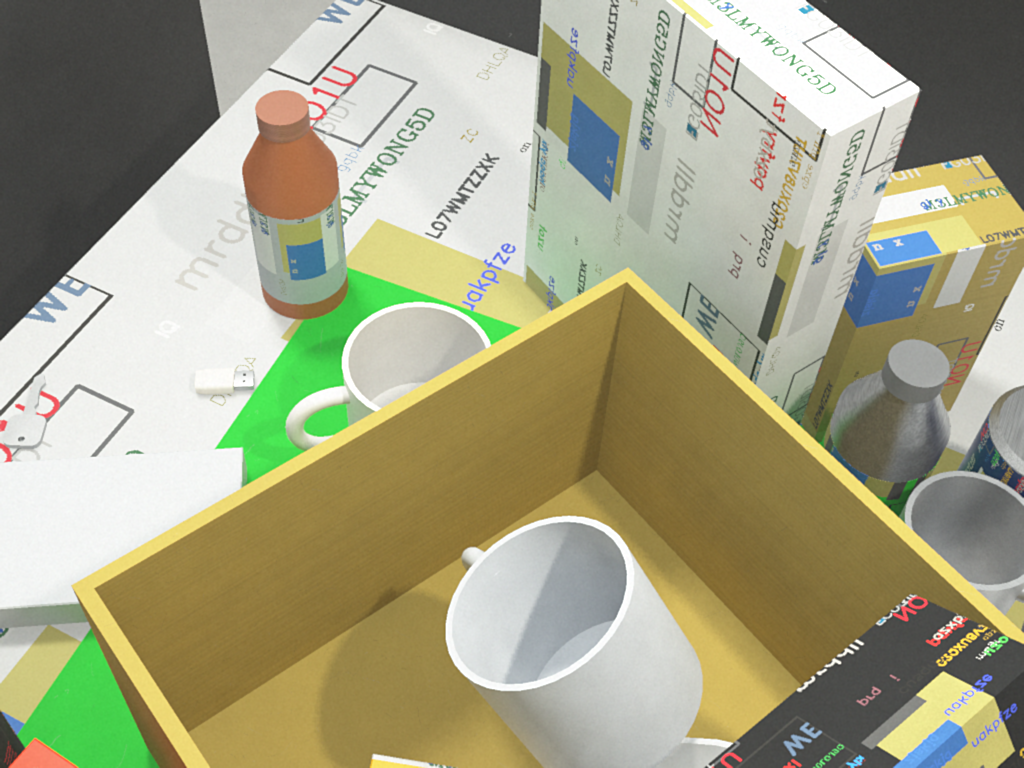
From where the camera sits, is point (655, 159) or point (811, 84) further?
point (655, 159)

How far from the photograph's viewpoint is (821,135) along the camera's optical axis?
56.1cm

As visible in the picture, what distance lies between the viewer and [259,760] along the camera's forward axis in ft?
2.189

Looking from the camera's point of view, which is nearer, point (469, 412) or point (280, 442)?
point (469, 412)

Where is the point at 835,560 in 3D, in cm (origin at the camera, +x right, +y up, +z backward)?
(15.1, -8.3, -61.7)

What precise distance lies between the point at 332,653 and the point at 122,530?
13.5cm

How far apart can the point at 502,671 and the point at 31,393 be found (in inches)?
14.34

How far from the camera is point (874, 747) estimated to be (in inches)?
18.41

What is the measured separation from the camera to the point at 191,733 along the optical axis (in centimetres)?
67.4

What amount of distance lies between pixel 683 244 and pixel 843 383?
141 millimetres

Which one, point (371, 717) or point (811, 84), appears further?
point (371, 717)

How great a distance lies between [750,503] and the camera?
2.150 ft

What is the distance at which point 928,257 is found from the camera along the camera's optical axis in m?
0.683

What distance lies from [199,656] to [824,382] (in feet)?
1.253

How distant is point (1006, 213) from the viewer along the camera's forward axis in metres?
0.704

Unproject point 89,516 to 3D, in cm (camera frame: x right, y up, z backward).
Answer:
(-23.3, -7.3, -72.7)

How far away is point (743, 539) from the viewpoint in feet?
2.226
